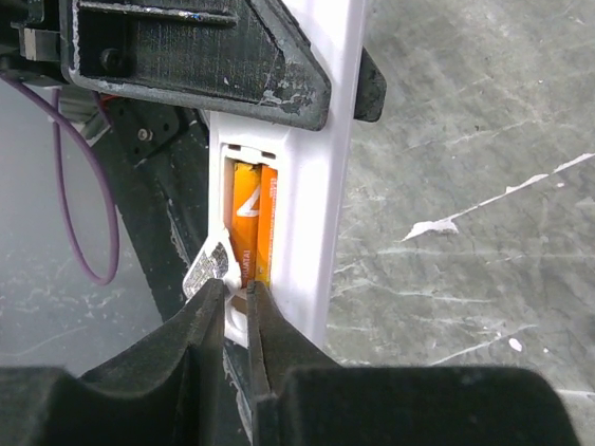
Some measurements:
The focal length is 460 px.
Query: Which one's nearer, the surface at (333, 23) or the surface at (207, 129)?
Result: the surface at (333, 23)
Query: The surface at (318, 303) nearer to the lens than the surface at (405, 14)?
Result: yes
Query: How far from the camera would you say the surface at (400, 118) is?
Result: 309 mm
